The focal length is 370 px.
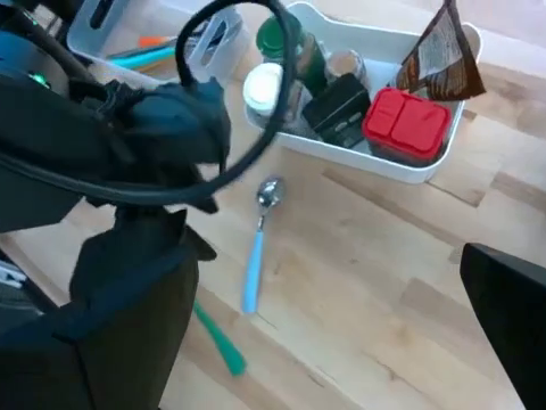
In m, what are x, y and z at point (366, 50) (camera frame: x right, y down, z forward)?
(0.103, -0.168, 0.394)

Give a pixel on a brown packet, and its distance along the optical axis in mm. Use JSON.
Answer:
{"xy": [441, 63], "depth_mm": 307}

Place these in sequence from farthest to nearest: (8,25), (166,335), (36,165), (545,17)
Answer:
(545,17), (8,25), (36,165), (166,335)

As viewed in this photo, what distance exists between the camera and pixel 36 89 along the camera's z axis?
0.475 feet

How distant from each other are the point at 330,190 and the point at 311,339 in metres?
0.16

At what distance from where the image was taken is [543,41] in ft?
1.13

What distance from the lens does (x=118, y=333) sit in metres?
0.07

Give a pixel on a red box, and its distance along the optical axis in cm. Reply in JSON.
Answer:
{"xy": [407, 123], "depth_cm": 29.5}

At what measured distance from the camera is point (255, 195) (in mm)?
432

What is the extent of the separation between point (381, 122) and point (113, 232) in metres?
0.22

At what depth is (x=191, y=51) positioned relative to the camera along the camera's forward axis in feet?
1.54

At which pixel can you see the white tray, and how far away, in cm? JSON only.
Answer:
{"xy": [389, 166], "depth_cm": 31.1}

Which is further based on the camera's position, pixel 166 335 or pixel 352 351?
pixel 352 351

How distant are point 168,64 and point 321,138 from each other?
0.859 ft

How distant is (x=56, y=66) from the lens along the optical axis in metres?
0.19

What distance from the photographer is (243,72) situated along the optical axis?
471 millimetres

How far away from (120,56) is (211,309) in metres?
0.36

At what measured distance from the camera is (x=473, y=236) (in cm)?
33.7

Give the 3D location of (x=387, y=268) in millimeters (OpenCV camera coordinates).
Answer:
(115, 63, 363)

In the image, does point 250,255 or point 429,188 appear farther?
point 250,255
